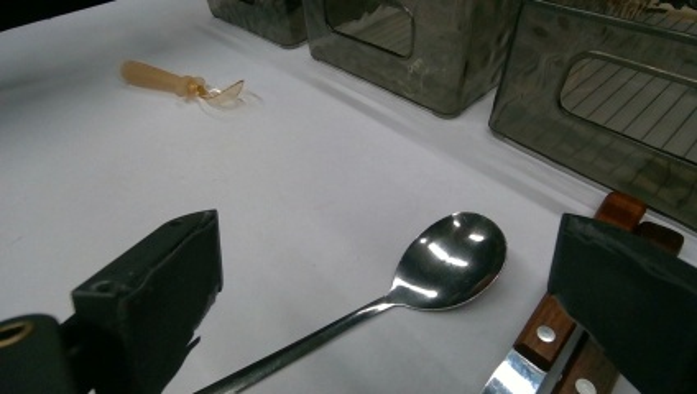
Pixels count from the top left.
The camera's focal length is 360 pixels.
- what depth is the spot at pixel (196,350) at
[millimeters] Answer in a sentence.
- The photo places the spot at pixel (196,350) at a depth of 143 mm.
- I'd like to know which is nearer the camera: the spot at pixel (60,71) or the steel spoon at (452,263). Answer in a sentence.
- The spot at pixel (60,71) and the steel spoon at (452,263) differ in depth, and the closer of them is the steel spoon at (452,263).
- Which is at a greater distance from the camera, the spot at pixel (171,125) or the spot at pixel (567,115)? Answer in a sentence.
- Between the spot at pixel (171,125) and the spot at pixel (567,115), the object deeper in the scene is the spot at pixel (171,125).
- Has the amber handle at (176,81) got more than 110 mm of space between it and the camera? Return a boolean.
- true
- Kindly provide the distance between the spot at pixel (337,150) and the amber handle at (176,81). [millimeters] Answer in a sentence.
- The estimated distance from the amber handle at (176,81) to the spot at pixel (337,150) is 154 mm.
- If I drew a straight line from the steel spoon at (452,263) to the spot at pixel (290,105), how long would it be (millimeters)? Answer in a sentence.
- Measured point to point, the steel spoon at (452,263) and the spot at pixel (290,105) are 170 mm apart.
